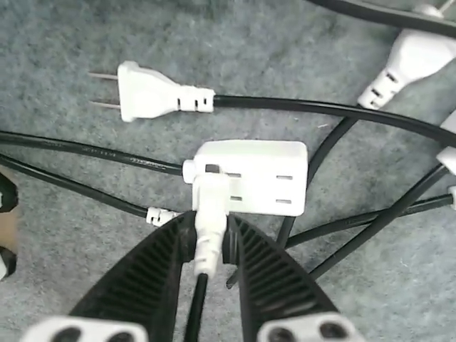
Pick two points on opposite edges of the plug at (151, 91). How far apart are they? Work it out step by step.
Actual span ≈ 2.0 cm
Endpoints: (149, 69), (155, 116)
Span in pixels = √((155 - 149)² + (116 - 69)²) = 47 px
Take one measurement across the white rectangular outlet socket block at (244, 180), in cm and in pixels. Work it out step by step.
Actual span ≈ 3.4 cm
Endpoints: (243, 212), (247, 141)
Span in pixels = √((247 - 243)² + (212 - 141)²) = 71 px
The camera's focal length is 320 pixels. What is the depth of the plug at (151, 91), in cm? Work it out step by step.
Depth = focal length · actual span / span in pixels = 320 · 2.0 / 47 = 13.6 cm
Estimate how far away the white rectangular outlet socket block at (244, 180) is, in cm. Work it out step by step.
Depth = focal length · actual span / span in pixels = 320 · 3.4 / 71 = 15.3 cm
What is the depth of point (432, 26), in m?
0.116
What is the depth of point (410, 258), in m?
0.169
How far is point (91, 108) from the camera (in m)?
0.151
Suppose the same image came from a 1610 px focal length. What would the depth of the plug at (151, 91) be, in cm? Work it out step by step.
Depth = focal length · actual span / span in pixels = 1610 · 2.0 / 47 = 68.5 cm
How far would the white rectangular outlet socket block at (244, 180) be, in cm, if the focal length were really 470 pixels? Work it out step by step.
Depth = focal length · actual span / span in pixels = 470 · 3.4 / 71 = 22.5 cm
